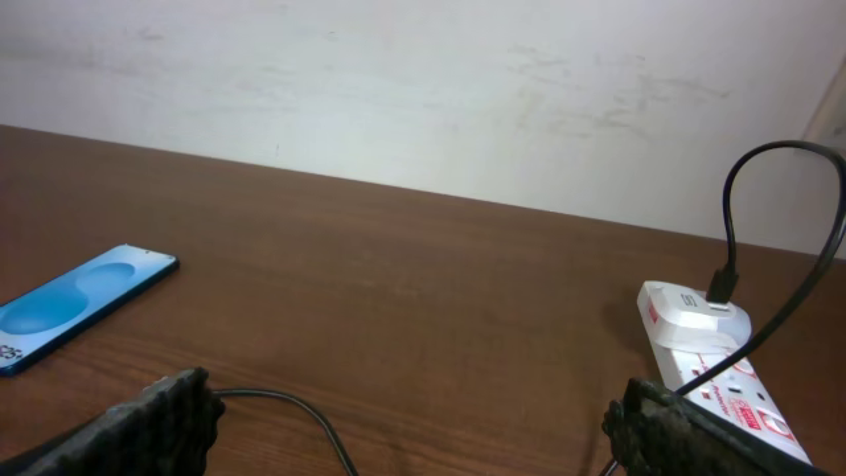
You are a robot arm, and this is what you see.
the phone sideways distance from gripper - left 29.3cm
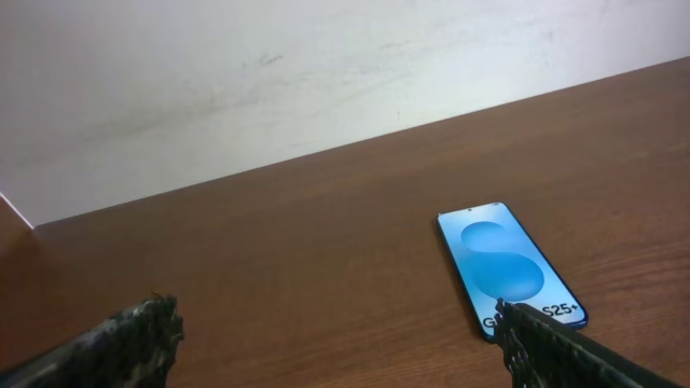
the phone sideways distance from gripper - right 14.1cm
